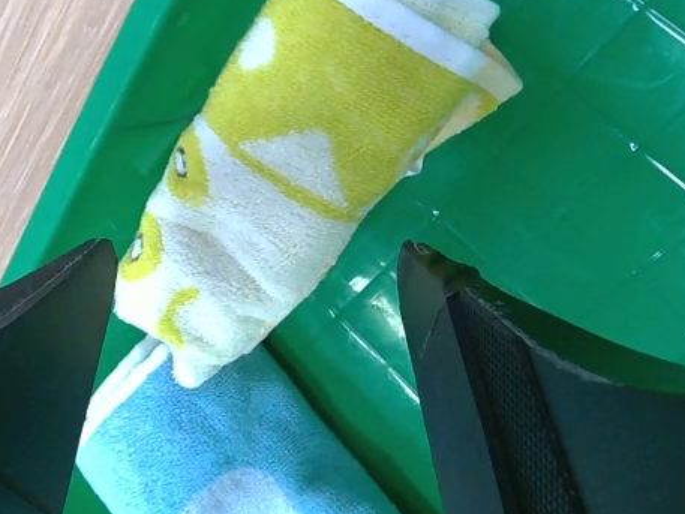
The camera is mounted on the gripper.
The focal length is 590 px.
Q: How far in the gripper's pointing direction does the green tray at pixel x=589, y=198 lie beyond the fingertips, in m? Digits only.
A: 0.022
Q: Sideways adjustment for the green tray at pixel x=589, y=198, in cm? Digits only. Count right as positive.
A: 9.6
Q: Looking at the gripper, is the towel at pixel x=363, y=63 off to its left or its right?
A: right
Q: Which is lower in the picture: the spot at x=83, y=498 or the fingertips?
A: the spot at x=83, y=498
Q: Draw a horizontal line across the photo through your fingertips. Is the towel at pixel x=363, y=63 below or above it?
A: above
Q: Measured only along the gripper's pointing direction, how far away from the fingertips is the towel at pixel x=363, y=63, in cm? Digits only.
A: 2.2
